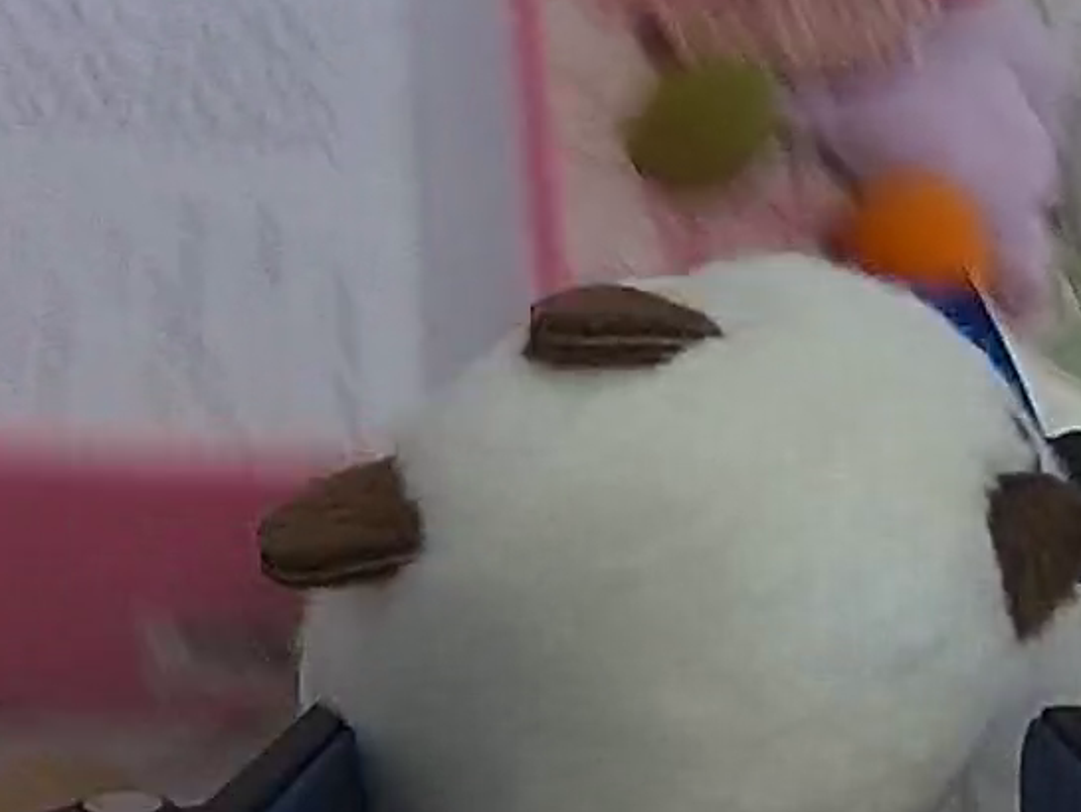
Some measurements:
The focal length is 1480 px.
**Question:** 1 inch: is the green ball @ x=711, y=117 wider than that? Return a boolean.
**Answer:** true

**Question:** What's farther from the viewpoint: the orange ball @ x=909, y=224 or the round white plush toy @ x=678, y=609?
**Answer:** the orange ball

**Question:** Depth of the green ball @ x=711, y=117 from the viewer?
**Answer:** approx. 16.2 inches

